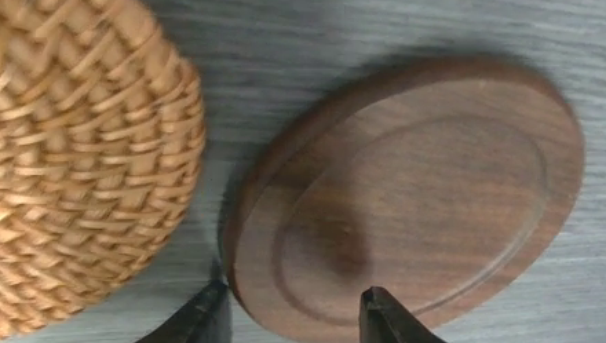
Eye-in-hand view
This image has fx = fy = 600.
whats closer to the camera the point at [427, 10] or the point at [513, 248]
point at [427, 10]
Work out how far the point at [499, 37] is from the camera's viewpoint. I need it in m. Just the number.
0.12
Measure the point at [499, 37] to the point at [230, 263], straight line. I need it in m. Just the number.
0.07
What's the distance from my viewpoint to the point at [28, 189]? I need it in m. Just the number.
0.11
